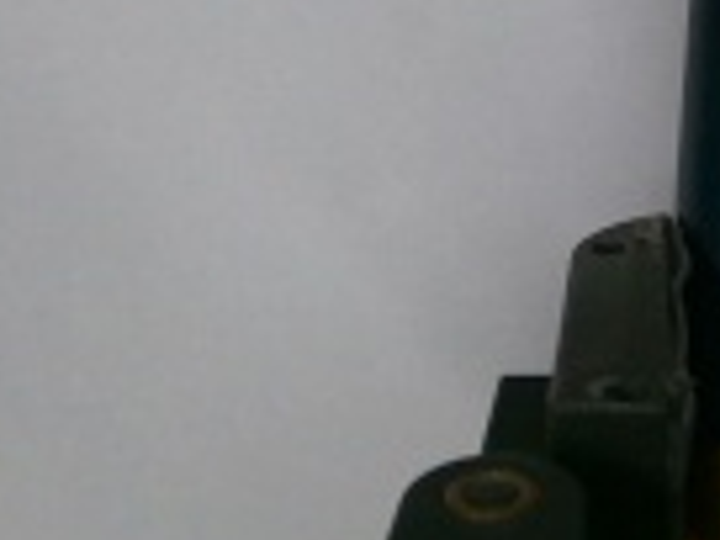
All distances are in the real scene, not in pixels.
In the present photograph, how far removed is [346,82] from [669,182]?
0.039m

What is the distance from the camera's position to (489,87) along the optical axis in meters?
0.130

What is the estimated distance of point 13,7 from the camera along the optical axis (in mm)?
152

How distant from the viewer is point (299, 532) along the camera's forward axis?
12.8cm

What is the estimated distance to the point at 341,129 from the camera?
135mm

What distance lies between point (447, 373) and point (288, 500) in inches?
0.84

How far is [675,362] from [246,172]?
75 millimetres

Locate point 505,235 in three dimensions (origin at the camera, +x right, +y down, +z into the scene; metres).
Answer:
(0.016, -0.004, 0.126)

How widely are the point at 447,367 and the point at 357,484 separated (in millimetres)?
15

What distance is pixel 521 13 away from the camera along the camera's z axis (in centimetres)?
13.0

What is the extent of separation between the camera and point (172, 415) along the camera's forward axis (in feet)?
0.443

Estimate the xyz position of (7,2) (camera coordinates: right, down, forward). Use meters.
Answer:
(-0.041, -0.033, 0.152)

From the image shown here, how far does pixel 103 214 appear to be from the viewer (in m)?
0.143

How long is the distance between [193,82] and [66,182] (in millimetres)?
19

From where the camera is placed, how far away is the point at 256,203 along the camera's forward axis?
0.137 meters

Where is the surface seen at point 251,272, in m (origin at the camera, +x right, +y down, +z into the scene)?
(-0.011, 0.000, 0.135)

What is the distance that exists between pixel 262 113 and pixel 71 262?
0.089 ft

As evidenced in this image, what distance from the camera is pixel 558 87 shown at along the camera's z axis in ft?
0.417
